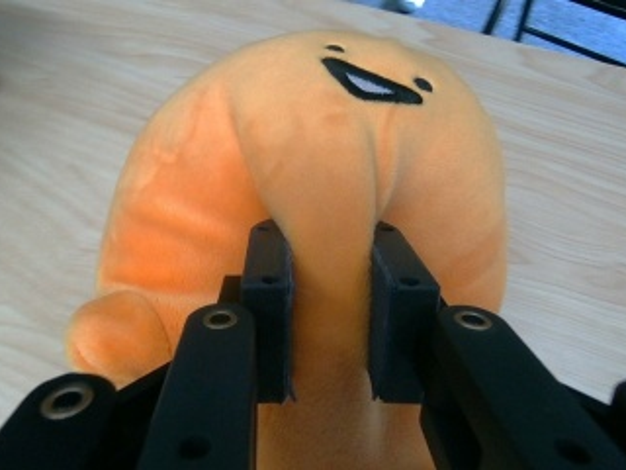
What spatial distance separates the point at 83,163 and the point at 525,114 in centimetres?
30.3

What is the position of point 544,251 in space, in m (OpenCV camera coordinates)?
(0.129, 0.009, 0.249)

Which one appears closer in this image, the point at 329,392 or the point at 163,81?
the point at 329,392

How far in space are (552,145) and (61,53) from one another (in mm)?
376

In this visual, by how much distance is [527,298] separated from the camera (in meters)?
0.23

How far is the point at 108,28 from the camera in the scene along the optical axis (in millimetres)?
350

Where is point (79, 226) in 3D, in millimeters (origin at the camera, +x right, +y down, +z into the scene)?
(-143, -5, 249)

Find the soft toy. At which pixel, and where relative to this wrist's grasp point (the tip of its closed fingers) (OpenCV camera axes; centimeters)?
(304,185), offset (-0.2, -1.8, -1.3)

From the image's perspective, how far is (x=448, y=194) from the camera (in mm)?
135

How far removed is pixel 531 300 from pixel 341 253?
0.18 metres

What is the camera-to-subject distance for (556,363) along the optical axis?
21.7 centimetres

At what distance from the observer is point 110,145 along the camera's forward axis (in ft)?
0.93

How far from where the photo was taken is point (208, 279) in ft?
0.43

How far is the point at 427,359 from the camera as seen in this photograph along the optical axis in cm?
7.8

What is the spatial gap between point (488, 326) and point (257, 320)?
0.04 meters

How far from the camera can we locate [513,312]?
230 mm

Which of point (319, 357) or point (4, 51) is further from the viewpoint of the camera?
point (4, 51)

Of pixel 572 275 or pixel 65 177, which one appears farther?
pixel 65 177
